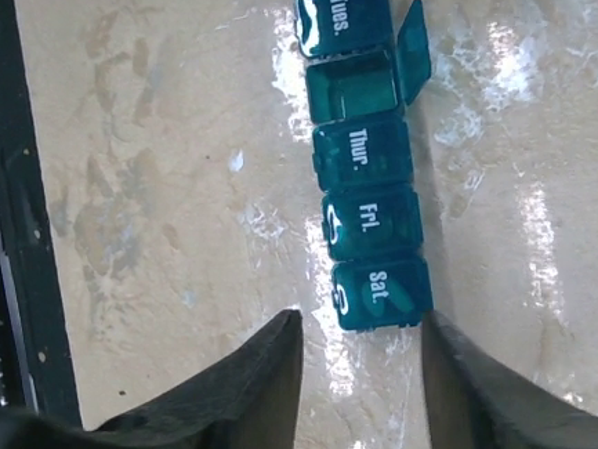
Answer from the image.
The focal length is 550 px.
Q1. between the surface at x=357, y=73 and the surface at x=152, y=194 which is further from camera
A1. The surface at x=152, y=194.

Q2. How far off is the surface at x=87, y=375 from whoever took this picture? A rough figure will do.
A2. 0.29 m.

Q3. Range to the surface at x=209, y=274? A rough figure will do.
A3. 0.27 m.

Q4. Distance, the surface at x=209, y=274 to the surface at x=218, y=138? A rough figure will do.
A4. 0.06 m.

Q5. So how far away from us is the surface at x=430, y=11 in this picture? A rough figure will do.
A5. 0.24 m.

